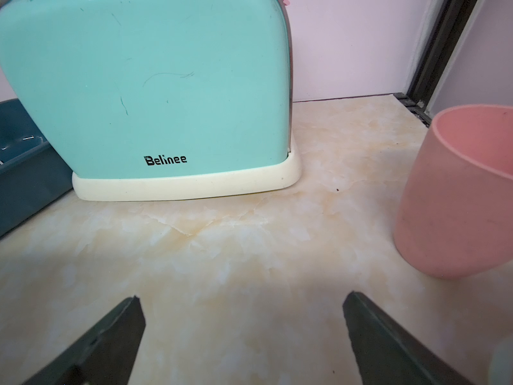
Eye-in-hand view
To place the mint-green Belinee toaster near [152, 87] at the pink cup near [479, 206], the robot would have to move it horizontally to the right in the image.
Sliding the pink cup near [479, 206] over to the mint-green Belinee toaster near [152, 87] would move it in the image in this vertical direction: up.
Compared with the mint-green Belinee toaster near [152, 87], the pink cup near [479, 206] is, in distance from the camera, closer.
